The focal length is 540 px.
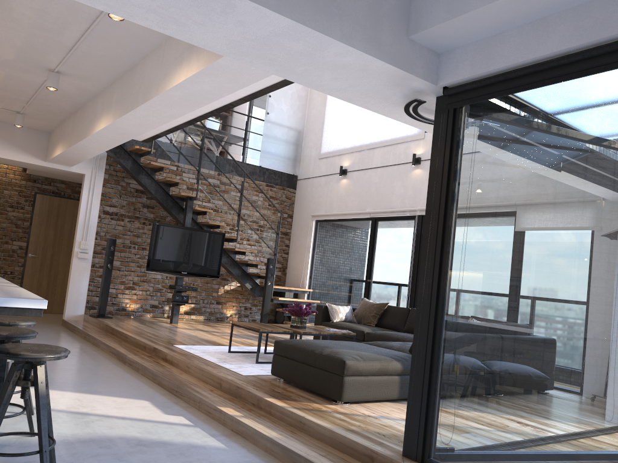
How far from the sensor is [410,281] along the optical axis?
7.84 m

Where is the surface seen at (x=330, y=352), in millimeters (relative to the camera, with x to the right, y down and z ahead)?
(170, 893, 4240)

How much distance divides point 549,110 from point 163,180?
6.66m

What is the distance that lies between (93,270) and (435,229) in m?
6.78

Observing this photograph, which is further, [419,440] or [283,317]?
[283,317]

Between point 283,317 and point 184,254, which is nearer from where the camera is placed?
point 184,254

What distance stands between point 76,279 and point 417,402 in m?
6.76

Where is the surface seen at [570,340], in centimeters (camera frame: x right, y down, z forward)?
(115, 44, 234)

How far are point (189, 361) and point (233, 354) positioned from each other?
80 cm

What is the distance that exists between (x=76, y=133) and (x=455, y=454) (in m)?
5.66

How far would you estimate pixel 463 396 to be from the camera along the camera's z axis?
2.74 metres

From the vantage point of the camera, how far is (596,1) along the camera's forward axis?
2.28 metres

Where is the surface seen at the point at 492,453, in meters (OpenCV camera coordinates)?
(0.88, 1.03, 2.57)

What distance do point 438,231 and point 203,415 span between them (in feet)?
7.63

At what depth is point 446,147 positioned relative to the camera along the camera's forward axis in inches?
119

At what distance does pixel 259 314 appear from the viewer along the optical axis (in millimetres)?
10164

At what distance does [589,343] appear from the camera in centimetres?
228

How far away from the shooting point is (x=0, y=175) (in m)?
9.16

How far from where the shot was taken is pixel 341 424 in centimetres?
349

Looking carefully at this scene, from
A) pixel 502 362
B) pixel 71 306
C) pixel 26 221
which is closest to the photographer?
pixel 502 362

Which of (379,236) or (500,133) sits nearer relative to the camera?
(500,133)

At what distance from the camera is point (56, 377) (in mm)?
4764

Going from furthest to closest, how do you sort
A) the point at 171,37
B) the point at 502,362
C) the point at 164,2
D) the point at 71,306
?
the point at 71,306 → the point at 171,37 → the point at 502,362 → the point at 164,2
